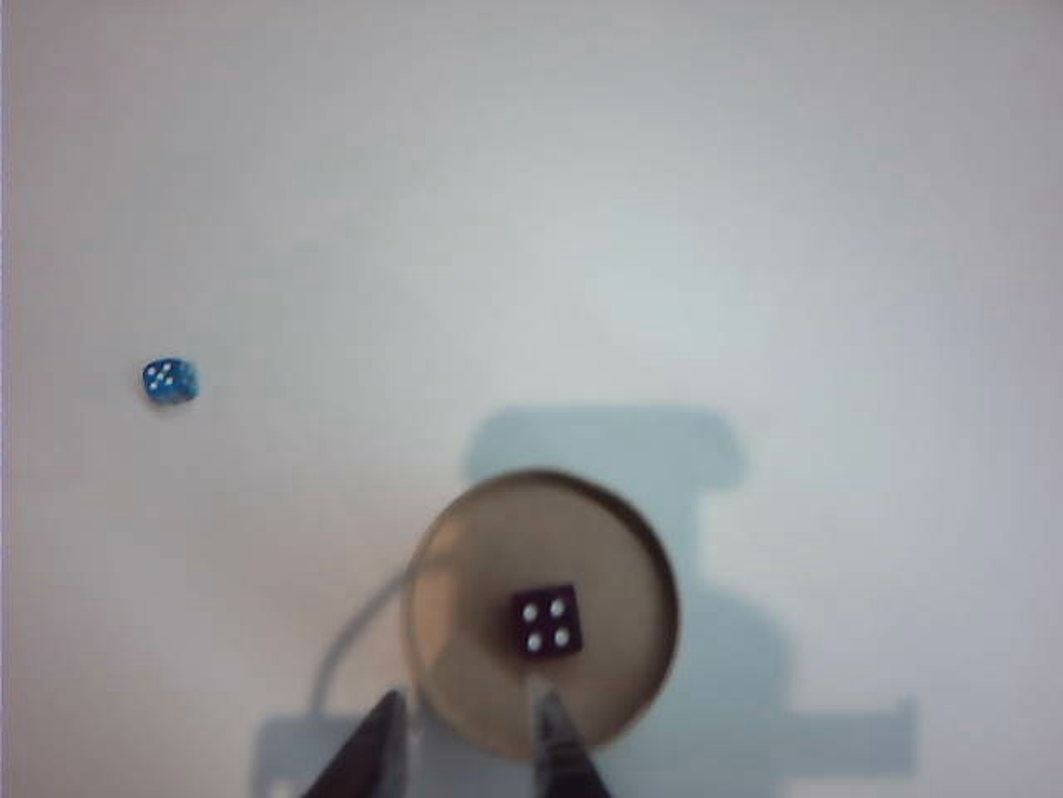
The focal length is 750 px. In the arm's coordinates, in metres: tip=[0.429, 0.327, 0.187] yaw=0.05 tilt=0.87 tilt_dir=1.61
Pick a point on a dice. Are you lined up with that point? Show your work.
Dice: pixel (547, 620)
Going straight down, the gripper lands at: (492, 677)
Error right in the picture ≈ 0.010 m
Error up in the picture ≈ 0.009 m
Picture right, in the arm's axes = (cos(yaw), sin(yaw)) = (cos(0.05), sin(0.05)) = (0.999, 0.050)
Picture up, in the arm's axes = (-sin(yaw), cos(yaw)) = (-0.050, 0.999)
Move = error right * picture right + error up * picture up = 0.010 * (0.999, 0.050) + 0.009 * (-0.050, 0.999) = (0.010, 0.009) m
Target = tip + move = (0.429, 0.327) + (0.010, 0.009) = (0.439, 0.336) m
Length of the move = sqrt(0.010^2 + 0.009^2) = 0.013 m
Lined up (within 0.02 m)? 0.013 < 0.02, so yes
